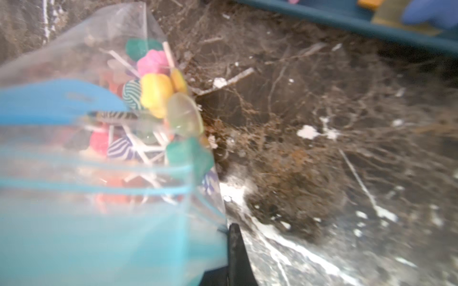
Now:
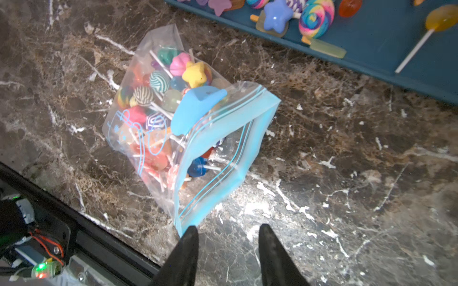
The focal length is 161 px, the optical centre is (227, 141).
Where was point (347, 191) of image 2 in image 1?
out of view
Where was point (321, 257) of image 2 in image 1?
out of view
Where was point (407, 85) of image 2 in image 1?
out of view
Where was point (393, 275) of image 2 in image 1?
out of view
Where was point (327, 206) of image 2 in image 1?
out of view
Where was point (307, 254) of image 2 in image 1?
out of view
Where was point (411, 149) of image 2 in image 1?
out of view
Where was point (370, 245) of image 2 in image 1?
out of view
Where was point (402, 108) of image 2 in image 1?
out of view
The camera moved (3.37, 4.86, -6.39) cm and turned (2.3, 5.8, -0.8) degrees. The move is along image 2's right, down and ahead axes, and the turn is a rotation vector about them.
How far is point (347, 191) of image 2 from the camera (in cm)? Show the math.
In image 1: out of view, so can't triangulate
Depth ≈ 14.3 cm
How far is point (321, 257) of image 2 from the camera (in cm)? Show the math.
In image 1: out of view, so can't triangulate
Depth ≈ 15.3 cm
